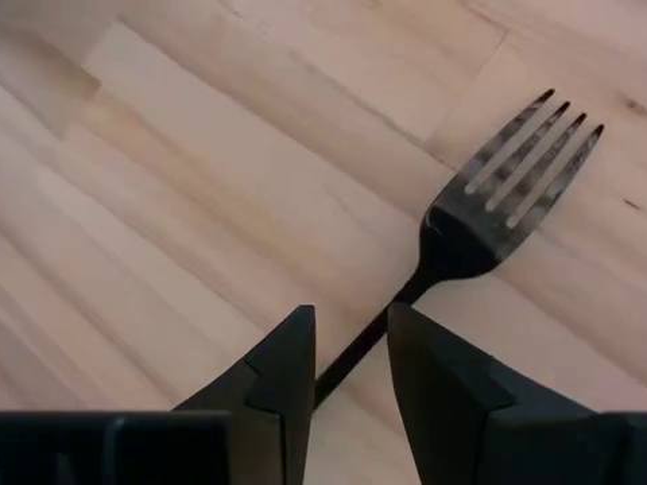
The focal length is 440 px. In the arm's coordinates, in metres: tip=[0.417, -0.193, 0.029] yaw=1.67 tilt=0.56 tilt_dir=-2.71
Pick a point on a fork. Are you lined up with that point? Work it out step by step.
Fork: at (487, 210)
Spot straight below the gripper: (367, 319)
Offset right in the image ≈ 0.035 m
Offset up in the image ≈ 0.029 m
Image right, in the arm's axes = (cos(yaw), sin(yaw)) = (cos(1.67), sin(1.67)) = (-0.099, 0.995)
Image up, in the arm's axes = (-sin(yaw), cos(yaw)) = (-0.995, -0.099)
Move = offset right × image right + offset up × image up = 0.035 × (-0.099, 0.995) + 0.029 × (-0.995, -0.099) = (-0.032, 0.032) m
New position = tip + move = (0.417, -0.193) + (-0.032, 0.032) = (0.385, -0.161) m
Distance to move = √((-0.032)² + 0.032²) = 0.045 m
Lined up (within 0.02 m)? 0.045 ≥ 0.02, so no
